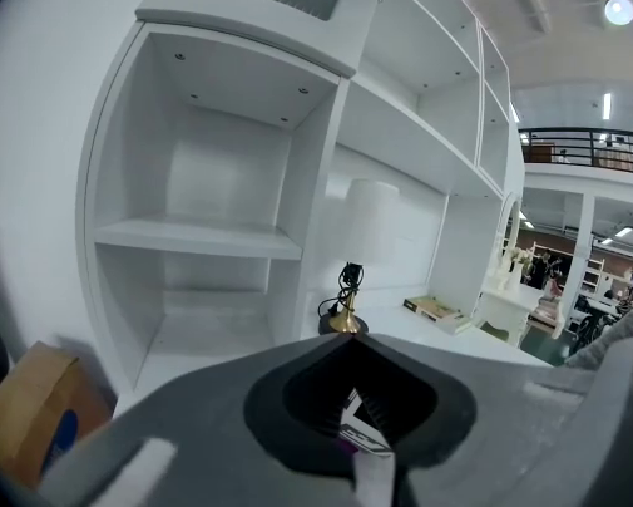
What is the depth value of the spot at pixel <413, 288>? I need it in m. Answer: 0.720 meters
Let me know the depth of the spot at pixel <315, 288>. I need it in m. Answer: 0.558 meters
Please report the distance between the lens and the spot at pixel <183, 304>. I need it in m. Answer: 0.414 meters
